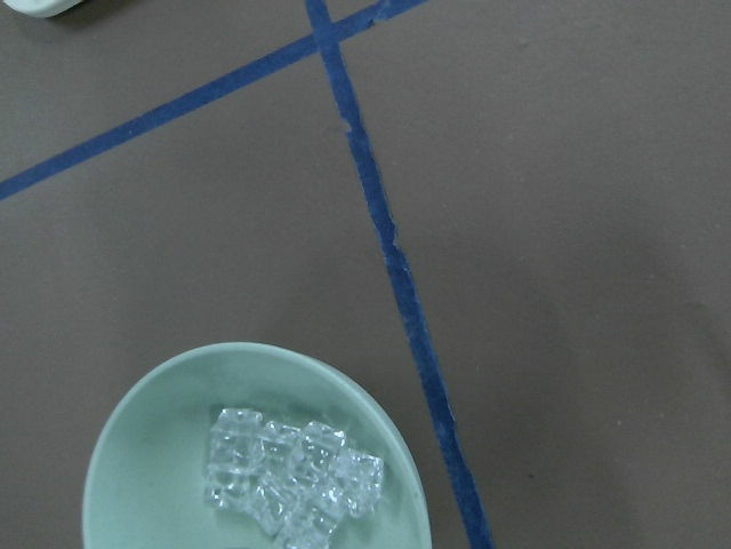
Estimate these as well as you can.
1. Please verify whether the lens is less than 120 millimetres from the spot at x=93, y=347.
No
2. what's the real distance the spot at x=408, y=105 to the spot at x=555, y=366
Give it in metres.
0.129 metres or so.
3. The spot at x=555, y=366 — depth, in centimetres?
About 21.5 centimetres.
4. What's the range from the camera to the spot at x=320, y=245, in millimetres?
Somewhere near 245 millimetres.
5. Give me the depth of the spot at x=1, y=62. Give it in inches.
The spot at x=1, y=62 sits about 12.0 inches away.
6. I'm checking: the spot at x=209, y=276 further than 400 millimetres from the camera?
No
